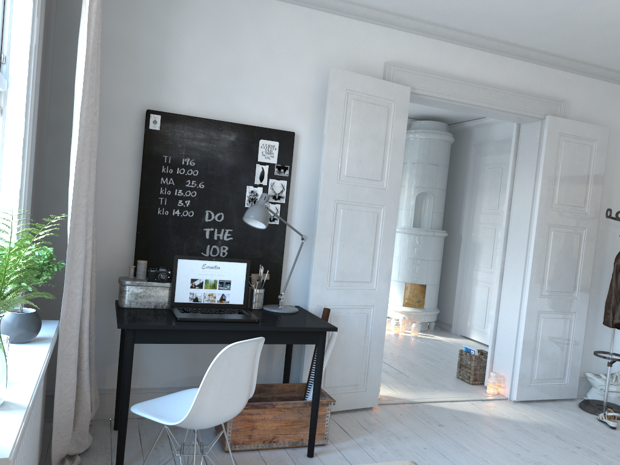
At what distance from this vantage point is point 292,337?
2960 millimetres

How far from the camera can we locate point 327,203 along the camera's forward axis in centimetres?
357

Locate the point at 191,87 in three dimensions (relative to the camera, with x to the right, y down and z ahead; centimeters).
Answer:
(-74, -97, 337)

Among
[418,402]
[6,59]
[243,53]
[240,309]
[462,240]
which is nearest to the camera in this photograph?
[6,59]

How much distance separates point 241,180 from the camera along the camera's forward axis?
137 inches

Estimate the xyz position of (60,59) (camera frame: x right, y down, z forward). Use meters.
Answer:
(-1.44, -1.06, 3.09)

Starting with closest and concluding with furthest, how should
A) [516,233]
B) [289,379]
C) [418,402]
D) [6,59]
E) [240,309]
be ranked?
[6,59] < [240,309] < [289,379] < [418,402] < [516,233]

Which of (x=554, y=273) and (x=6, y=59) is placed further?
(x=554, y=273)

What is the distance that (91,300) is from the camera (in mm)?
2942

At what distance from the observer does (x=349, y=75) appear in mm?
3568

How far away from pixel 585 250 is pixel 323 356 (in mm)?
2767

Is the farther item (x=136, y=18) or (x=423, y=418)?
(x=423, y=418)

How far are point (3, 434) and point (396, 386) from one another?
362 centimetres

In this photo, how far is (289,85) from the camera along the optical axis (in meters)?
3.59

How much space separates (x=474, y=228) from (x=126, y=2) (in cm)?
503

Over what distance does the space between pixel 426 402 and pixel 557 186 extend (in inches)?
80.4

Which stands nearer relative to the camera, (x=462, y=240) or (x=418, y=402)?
(x=418, y=402)

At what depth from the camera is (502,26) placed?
12.4 feet

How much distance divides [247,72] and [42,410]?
229 cm

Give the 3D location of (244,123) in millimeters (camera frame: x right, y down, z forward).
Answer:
(-428, -773, 3501)

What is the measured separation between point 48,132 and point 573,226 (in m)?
3.98

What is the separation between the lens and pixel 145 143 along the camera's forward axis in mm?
3240

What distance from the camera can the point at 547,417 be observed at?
4.13 metres
